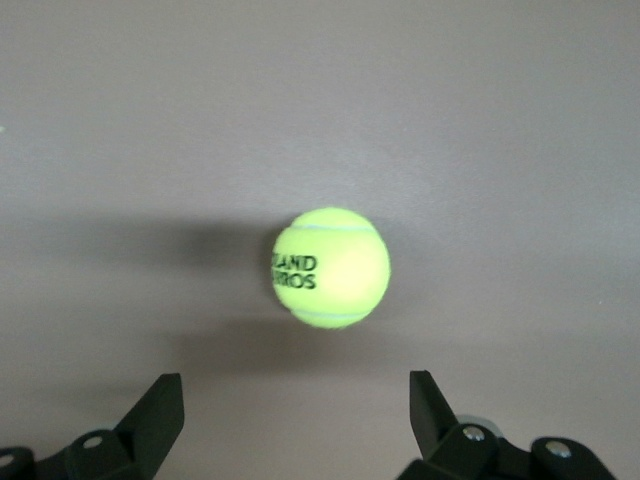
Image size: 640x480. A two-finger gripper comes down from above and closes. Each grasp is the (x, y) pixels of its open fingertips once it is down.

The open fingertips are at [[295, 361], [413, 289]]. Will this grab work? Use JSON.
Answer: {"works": false, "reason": "slips"}

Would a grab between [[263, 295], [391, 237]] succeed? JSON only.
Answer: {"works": true}

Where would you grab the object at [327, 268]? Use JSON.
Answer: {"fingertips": [[269, 314], [387, 218]]}

